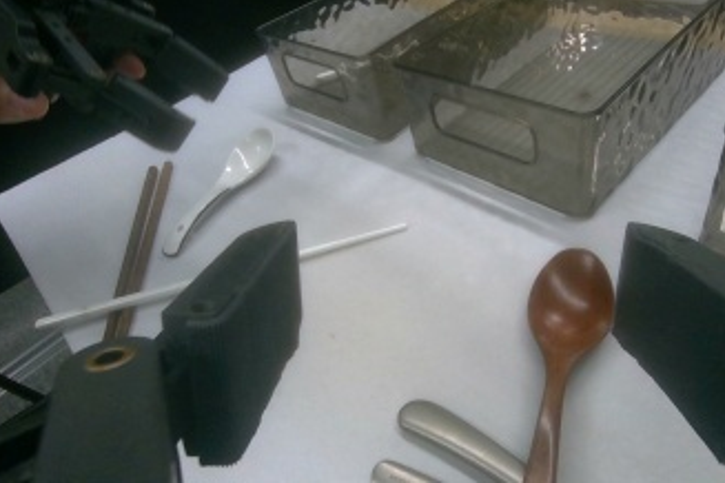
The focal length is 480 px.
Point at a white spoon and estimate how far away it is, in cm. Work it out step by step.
Position in the image: (249, 156)
Edges: (164, 243), (272, 135)
Size in pixels = √((272 − 164)² + (243 − 135)²) = 153 px
Actual size ≈ 12.3 cm
Distance from the camera = focal length × actual size ÷ size in pixels = 480 × 12.3 ÷ 153 = 38.6 cm
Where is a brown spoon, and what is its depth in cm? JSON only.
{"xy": [573, 289], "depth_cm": 24.0}
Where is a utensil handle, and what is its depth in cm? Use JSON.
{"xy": [426, 419], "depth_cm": 21.7}
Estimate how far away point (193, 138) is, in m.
0.473
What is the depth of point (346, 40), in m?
0.517
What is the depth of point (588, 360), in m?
0.232
